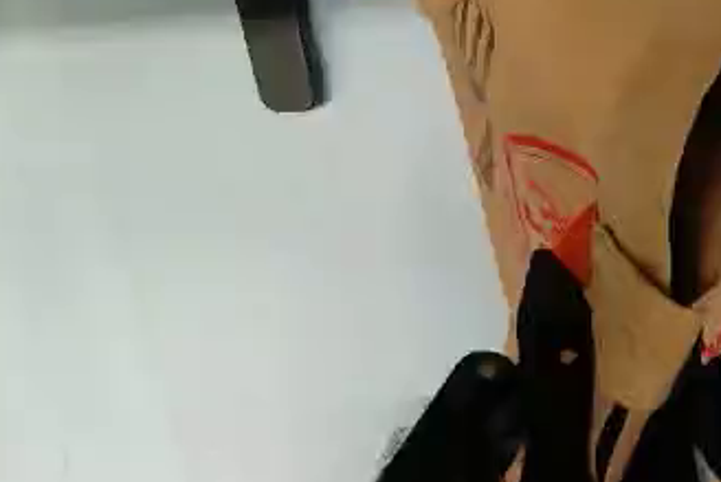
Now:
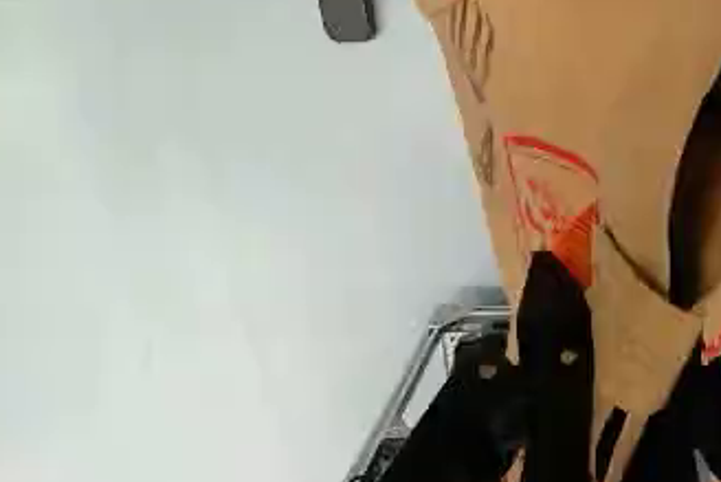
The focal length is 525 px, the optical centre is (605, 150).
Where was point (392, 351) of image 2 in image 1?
[346, 474]
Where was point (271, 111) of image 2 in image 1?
[198, 193]
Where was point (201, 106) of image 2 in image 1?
[115, 187]
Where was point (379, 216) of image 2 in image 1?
[329, 317]
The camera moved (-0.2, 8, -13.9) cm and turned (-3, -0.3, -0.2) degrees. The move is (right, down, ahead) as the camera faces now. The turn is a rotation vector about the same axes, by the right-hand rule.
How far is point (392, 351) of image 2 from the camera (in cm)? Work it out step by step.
Match in image 1: (346, 474)
Lens distortion: small
Corrected for the turn = (346, 474) rotated by (3, 0.3, 0.2) degrees = (356, 436)
Parallax in y = 436 - 351 = 85 px
Pixels from centre = 436 - 150 = 286 px
Depth = (focal length * move down - pixels from centre * move ahead) / parallax = (525 * 8 - 286 * (-13.9)) / 85 = (4200 - (-3975.4)) / 85 = 8175.4 / 85 = 96.2 cm
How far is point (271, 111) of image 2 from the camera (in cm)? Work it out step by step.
Match in image 1: (198, 193)
Lens distortion: small
Corrected for the turn = (198, 193) rotated by (3, 0.3, 0.2) degrees = (203, 164)
Parallax in x = 203 - 271 = -68 px
Pixels from centre = 203 - 605 = -402 px
Depth = (focal length * move right - pixels from centre * move ahead) / parallax = (525 * (-0.2) - (-402) * (-13.9)) / (-68) = (-105 - 5587.8) / (-68) = -5692.8 / (-68) = 83.7 cm
